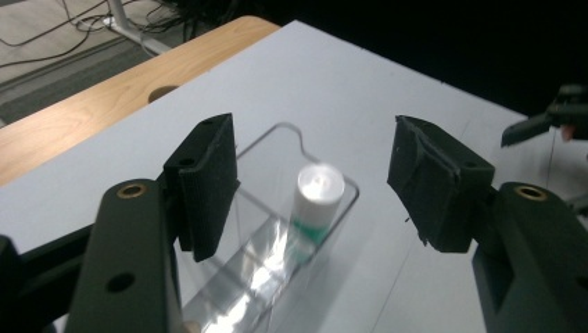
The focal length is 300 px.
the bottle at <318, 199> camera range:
0.177 metres
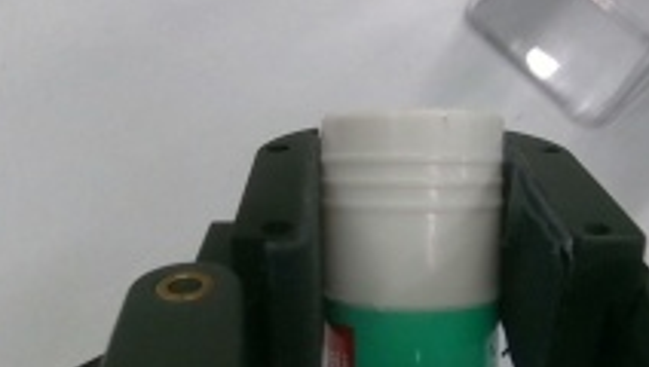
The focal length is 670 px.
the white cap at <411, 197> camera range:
0.098 metres
